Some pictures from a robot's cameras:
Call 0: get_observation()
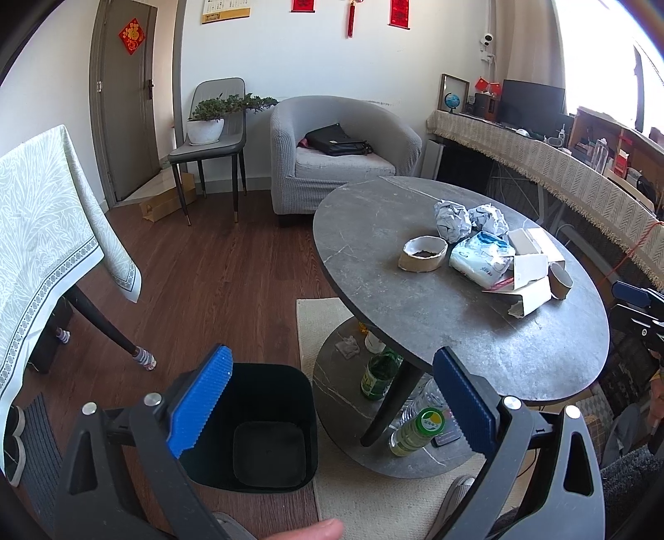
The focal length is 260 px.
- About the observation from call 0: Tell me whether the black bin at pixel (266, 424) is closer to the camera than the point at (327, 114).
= Yep.
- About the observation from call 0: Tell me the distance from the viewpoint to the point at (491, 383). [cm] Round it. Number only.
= 15
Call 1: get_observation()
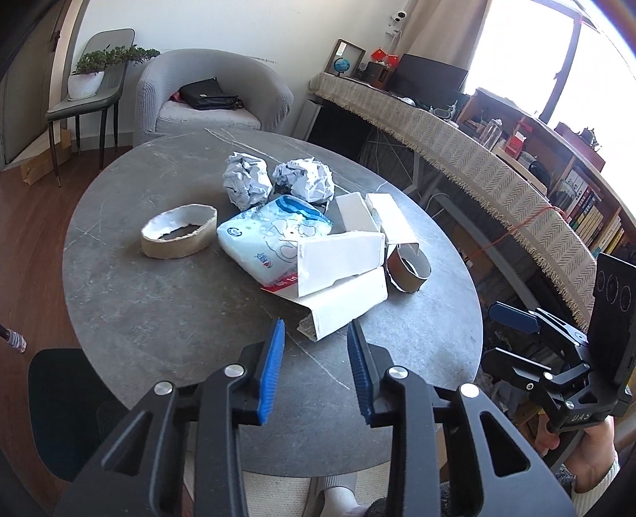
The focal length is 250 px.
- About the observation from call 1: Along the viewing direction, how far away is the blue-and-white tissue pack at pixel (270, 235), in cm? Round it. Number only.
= 16
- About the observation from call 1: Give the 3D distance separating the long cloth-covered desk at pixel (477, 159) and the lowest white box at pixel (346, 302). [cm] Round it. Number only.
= 84
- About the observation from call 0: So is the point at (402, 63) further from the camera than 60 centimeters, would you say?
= Yep.
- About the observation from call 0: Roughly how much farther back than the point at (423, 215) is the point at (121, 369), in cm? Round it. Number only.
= 25
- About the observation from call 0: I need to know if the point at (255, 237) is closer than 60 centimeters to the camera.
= Nope.
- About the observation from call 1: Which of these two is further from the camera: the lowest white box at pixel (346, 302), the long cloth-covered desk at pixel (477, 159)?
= long cloth-covered desk
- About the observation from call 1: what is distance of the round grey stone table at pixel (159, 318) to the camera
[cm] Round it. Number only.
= 12
